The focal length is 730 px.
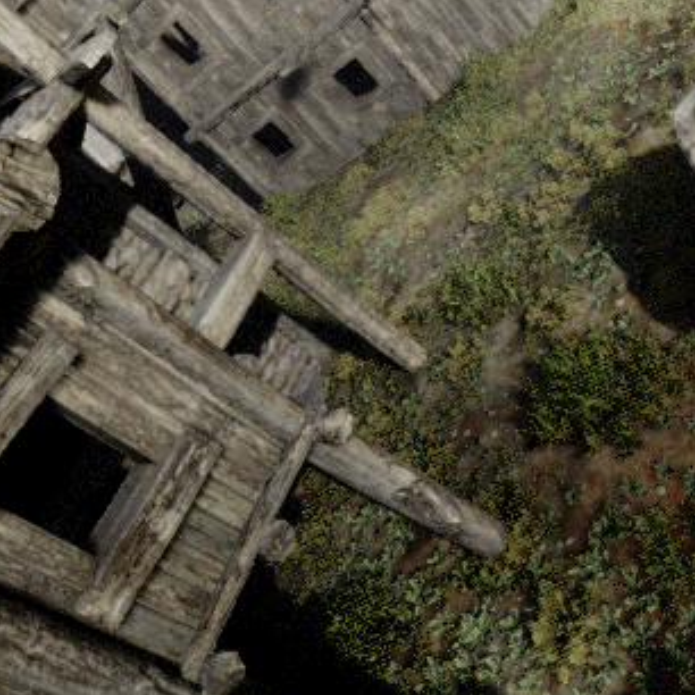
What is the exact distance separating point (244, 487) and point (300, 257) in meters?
4.06

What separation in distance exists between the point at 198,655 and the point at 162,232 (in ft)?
21.5

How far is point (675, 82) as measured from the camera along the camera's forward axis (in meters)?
10.2

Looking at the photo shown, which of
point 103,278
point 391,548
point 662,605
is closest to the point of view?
point 103,278

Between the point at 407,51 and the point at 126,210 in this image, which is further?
the point at 407,51

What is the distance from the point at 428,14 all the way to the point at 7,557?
12.7 metres

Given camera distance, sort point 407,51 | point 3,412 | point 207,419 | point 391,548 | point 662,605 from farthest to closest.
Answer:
point 407,51 > point 391,548 > point 662,605 > point 207,419 > point 3,412

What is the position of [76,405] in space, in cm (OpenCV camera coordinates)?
(-181, 36, 516)

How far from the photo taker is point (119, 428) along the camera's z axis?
5330 mm

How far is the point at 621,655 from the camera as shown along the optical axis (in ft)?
21.2

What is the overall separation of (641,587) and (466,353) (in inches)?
163

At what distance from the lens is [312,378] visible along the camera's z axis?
6.63 m

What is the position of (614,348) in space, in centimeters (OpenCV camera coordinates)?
(315, -1, 831)

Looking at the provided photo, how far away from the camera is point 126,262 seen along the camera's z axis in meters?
10.3

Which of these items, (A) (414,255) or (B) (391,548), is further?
(A) (414,255)

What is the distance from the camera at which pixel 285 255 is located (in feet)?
30.2

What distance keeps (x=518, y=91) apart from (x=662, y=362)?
737 centimetres

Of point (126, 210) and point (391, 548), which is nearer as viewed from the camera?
point (391, 548)

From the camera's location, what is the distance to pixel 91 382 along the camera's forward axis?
17.1 ft

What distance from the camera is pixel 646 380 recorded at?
24.7 feet

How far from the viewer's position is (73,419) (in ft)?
17.6

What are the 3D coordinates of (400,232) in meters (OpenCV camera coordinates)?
(1.02, -2.14, 13.17)

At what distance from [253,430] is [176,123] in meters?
14.2
